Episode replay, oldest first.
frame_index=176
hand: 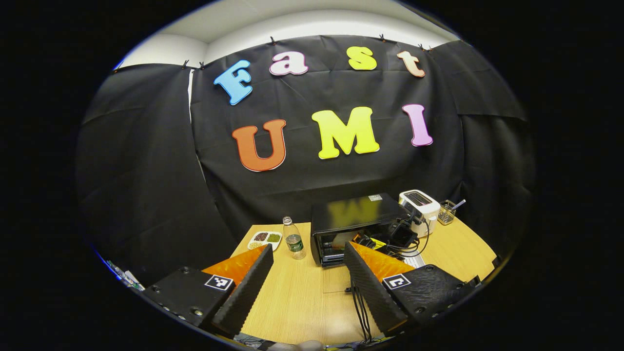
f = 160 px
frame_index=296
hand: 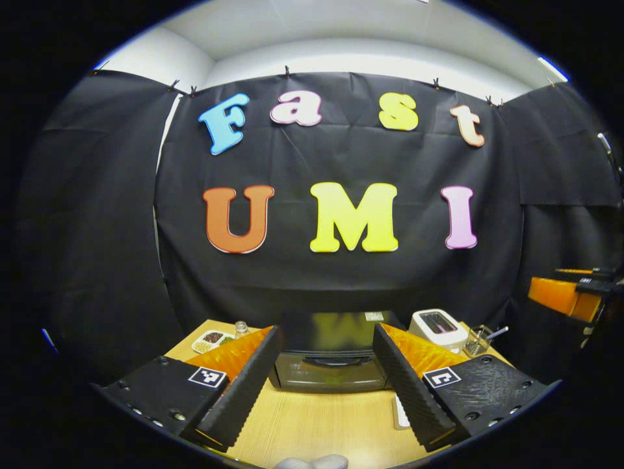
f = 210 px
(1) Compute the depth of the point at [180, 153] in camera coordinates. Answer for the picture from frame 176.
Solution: 599 mm.
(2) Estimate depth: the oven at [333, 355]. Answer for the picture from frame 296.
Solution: 335 mm.
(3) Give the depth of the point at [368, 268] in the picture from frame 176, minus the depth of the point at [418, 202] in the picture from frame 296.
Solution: -644 mm.
